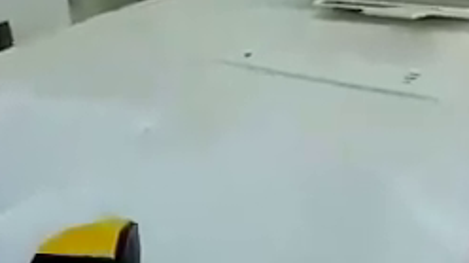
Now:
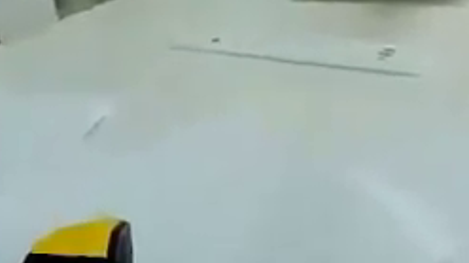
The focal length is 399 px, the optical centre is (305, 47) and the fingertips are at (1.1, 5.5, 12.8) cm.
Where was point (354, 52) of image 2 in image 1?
[376, 73]
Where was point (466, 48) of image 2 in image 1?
out of view
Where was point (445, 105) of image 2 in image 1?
[461, 127]
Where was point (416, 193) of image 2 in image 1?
[435, 205]
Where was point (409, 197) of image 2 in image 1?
[429, 208]
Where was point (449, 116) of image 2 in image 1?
[464, 138]
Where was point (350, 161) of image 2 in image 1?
[368, 178]
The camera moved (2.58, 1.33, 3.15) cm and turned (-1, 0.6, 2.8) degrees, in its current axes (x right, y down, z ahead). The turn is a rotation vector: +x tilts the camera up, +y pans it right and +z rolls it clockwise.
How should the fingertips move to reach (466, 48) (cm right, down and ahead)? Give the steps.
Match in image 1: out of view, so can't triangulate
Depth ≈ 34.2 cm
Right of the camera ≈ 14.6 cm
Down from the camera ≈ 0.0 cm
From the fingertips = (right, down, depth) - fingertips = (14.6, 0.0, 34.2) - (1.1, 5.5, 12.8) = (13.5, -5.5, 21.4) cm
Between the fingers? no
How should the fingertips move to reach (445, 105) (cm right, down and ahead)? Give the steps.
Match in image 1: (461, 127)
Lens distortion: too large to triangulate
Depth ≈ 25.6 cm
Right of the camera ≈ 9.5 cm
Down from the camera ≈ 3.9 cm
From the fingertips = (right, down, depth) - fingertips = (9.5, 3.9, 25.6) - (1.1, 5.5, 12.8) = (8.4, -1.6, 12.8) cm
Between the fingers? no
